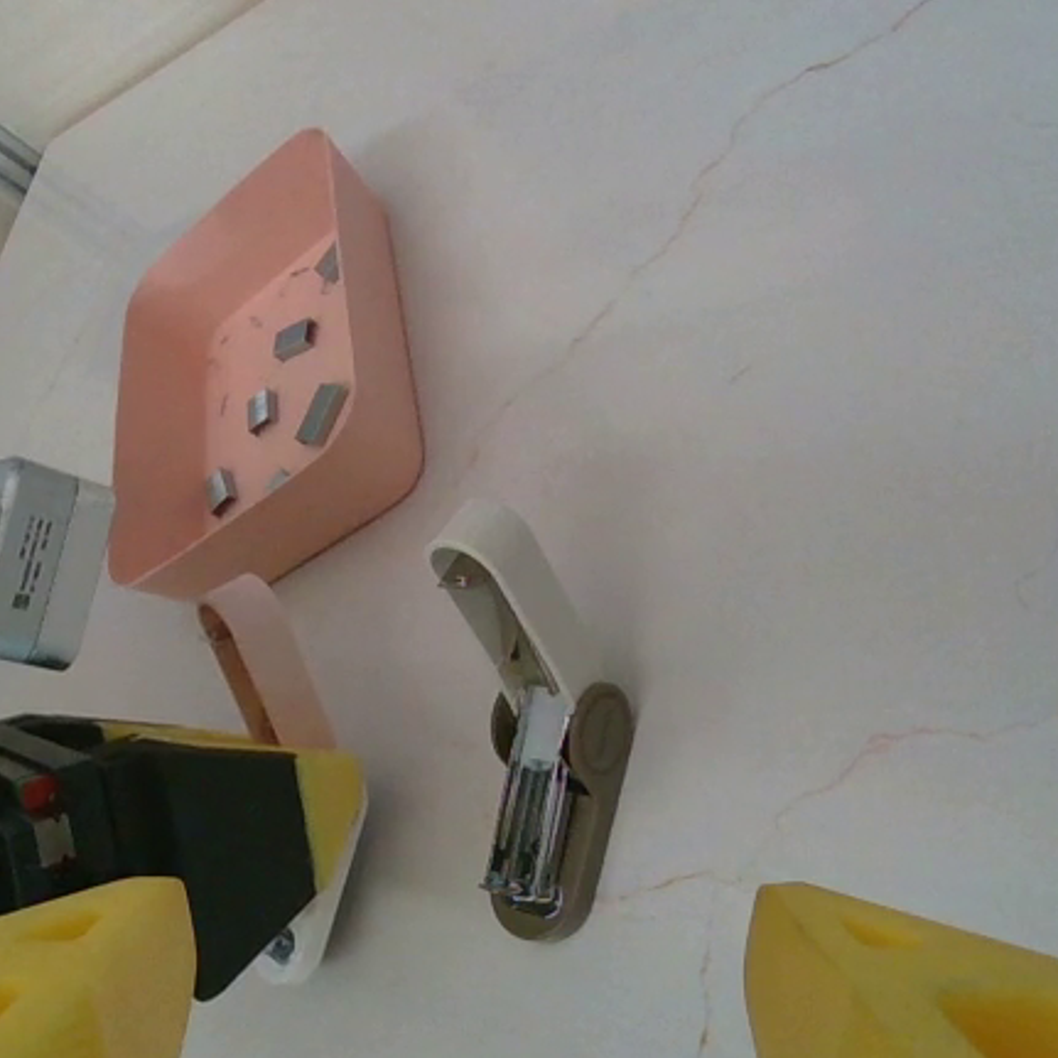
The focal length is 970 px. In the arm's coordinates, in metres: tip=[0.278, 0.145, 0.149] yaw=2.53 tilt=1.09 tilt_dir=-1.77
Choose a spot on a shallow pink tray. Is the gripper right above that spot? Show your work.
Shallow pink tray: at (241, 276)
Spot straight below the gripper: (890, 1011)
Gap right in the picture ≈ -0.227 m
Gap up in the picture ≈ 0.323 m
Picture right, in the arm's axes = (cos(yaw), sin(yaw)) = (cos(2.53), sin(2.53)) = (-0.819, 0.574)
Picture up, in the arm's axes = (-sin(yaw), cos(yaw)) = (-0.574, -0.819)
Move = gap right × picture right + gap up × picture up = -0.227 × (-0.819, 0.574) + 0.323 × (-0.574, -0.819) = (0.001, -0.395) m
Target = tip + move = (0.278, 0.145) + (0.001, -0.395) = (0.279, -0.250) m
Length of the move = √(0.001² + (-0.395)²) = 0.395 m
Lined up (within 0.02 m)? 0.395 ≥ 0.02, so no
